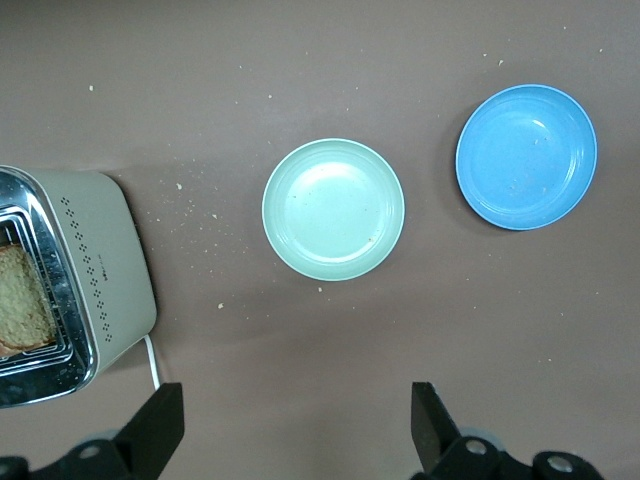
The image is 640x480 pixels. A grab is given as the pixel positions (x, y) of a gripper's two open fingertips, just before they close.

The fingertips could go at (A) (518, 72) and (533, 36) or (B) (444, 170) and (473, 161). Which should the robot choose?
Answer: B

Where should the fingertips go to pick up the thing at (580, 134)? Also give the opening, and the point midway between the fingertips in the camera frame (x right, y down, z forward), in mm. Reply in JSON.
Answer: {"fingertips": [[521, 206], [525, 233]], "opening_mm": 40, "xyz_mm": [291, -35, 558]}

